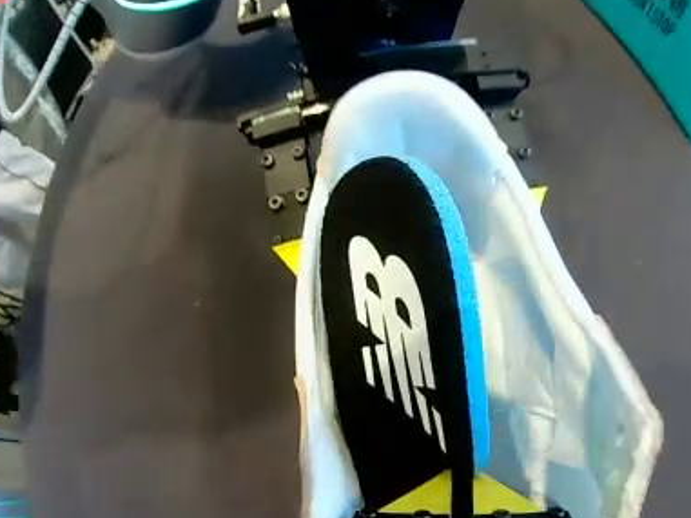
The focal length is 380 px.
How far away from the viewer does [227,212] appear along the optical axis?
252mm

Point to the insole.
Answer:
(398,325)

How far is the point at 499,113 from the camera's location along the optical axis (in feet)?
0.526

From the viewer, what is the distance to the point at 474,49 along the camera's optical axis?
15.3 centimetres

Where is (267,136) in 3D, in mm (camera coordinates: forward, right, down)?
(168, -38, -56)

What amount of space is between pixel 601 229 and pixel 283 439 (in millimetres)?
213

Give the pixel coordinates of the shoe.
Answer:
(557, 379)

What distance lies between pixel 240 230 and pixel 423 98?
0.559 ft

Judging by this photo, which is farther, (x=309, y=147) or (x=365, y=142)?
(x=309, y=147)

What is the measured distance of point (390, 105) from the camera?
10.1cm

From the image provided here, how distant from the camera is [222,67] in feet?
1.112

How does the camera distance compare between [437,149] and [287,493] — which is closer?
[437,149]

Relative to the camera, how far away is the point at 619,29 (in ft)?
0.793

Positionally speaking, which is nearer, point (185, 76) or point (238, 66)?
point (238, 66)

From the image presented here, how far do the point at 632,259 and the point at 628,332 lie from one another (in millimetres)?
45

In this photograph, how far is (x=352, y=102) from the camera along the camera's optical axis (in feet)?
0.328

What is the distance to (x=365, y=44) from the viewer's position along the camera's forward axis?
5.91 inches

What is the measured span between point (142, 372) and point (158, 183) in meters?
0.148

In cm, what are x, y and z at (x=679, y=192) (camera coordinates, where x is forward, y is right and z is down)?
(18.0, 21.1, -5.8)
